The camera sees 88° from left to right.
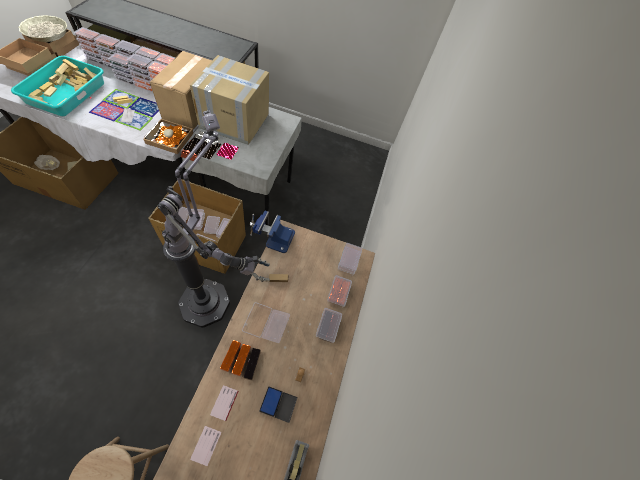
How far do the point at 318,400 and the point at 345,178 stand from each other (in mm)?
2382

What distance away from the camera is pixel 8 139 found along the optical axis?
2712mm

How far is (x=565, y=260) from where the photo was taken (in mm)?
378

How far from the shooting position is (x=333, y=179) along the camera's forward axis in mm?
3417

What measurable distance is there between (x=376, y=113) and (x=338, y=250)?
2081 mm

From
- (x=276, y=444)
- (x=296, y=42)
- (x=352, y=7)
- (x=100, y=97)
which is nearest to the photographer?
(x=276, y=444)

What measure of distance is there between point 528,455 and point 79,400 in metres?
2.656

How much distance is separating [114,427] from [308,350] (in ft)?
4.820

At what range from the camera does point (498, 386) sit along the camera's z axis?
418 mm

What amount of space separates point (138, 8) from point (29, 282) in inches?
93.85

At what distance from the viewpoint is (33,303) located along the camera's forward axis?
2398 mm

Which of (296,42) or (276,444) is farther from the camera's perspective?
(296,42)

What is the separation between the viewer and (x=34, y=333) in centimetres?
229.9

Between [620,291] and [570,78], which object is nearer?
[620,291]

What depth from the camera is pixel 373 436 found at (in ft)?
2.749

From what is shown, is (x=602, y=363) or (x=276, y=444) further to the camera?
(x=276, y=444)

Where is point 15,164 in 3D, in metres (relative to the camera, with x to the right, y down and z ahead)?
(-2.346, -0.582, 2.541)

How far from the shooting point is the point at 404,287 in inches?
41.16

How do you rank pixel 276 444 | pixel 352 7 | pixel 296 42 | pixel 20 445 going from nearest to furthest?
pixel 276 444 < pixel 20 445 < pixel 352 7 < pixel 296 42

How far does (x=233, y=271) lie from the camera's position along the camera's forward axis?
2742 millimetres

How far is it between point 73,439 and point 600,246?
2760mm

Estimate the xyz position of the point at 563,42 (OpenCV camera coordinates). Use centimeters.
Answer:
(41.7, -33.8, 56.5)

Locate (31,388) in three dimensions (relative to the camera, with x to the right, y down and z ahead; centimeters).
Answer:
(-186.6, 96.1, 213.4)
